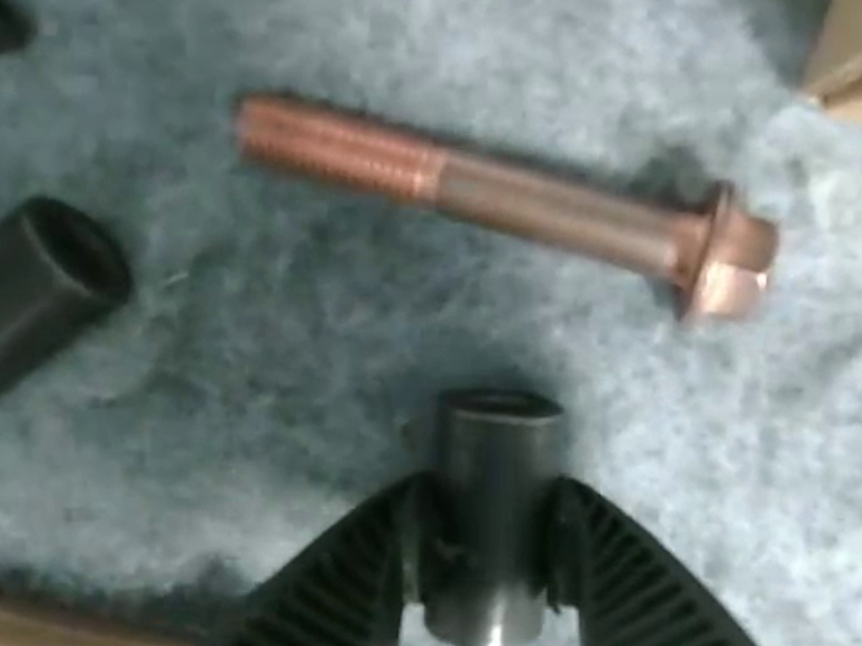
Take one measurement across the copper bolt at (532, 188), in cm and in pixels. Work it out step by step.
Actual size ~ 6.9 cm
Endpoints: (278, 94), (767, 275)
Size in pixels = sqrt((767 - 278)**2 + (275 - 94)**2) = 521 px
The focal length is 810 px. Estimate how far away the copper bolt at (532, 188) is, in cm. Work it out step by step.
Depth = focal length * actual size / size in pixels = 810 * 6.9 / 521 = 10.7 cm
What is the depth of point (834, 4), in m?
0.107
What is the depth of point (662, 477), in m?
0.119
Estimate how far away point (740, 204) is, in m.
0.114
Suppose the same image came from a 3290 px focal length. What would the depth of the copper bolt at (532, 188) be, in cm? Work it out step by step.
Depth = focal length * actual size / size in pixels = 3290 * 6.9 / 521 = 43.6 cm
